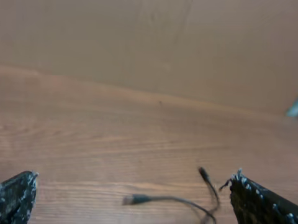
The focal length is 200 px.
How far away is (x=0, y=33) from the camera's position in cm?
48.7

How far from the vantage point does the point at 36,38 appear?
0.516 m

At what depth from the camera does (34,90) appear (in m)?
0.474

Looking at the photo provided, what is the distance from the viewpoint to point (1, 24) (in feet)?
1.562

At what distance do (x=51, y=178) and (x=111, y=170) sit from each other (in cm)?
10.1

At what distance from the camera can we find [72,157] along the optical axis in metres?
0.353

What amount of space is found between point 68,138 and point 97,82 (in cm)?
27.5

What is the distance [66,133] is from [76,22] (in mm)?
308

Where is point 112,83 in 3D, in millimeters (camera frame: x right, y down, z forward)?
(-119, -92, 649)

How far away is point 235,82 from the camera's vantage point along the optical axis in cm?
79.2

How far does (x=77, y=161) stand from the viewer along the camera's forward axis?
0.350m

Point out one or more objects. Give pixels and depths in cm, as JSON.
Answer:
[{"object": "metal plug", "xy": [134, 200], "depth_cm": 32.7}]

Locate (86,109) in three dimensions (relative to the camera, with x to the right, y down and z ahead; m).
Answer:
(-0.153, -0.005, 0.485)

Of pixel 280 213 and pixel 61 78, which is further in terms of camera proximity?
pixel 61 78

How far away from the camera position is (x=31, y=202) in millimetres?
89

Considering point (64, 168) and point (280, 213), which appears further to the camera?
point (64, 168)

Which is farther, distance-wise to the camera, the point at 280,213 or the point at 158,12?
the point at 158,12

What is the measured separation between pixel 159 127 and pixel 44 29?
1.299ft
